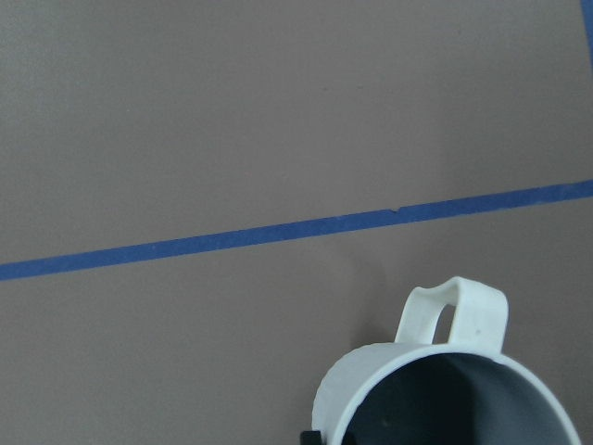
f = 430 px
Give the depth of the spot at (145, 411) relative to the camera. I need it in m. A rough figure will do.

0.26 m

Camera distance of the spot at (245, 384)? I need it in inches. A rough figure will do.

10 in

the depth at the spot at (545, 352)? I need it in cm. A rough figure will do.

25 cm

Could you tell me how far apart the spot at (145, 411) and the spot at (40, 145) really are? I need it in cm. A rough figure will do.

18 cm

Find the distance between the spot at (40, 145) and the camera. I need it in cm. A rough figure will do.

27 cm

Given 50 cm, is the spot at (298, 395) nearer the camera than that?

Yep

